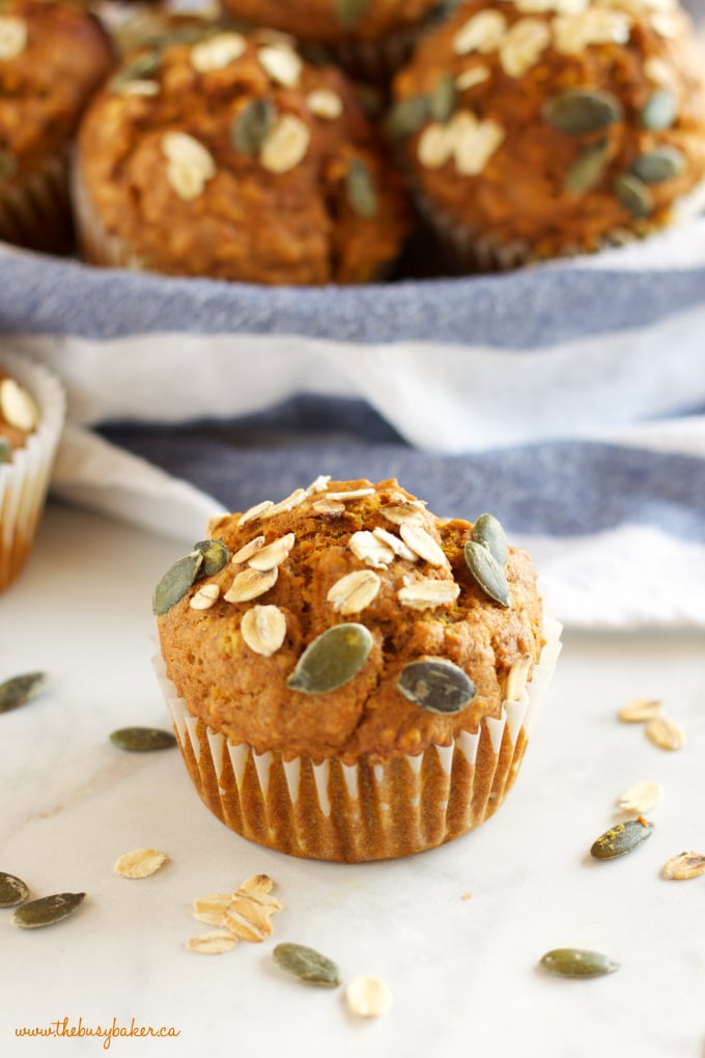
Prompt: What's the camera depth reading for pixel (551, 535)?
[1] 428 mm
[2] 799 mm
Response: 1

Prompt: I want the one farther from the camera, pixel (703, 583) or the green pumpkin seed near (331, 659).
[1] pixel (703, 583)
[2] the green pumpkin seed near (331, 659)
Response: 1

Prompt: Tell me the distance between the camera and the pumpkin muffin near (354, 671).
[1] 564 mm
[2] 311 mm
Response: 2

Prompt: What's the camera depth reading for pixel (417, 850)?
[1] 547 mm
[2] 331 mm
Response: 2

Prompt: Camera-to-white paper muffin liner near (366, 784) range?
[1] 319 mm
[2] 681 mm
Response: 1

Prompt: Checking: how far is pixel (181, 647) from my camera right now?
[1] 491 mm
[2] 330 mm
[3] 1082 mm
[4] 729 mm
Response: 2

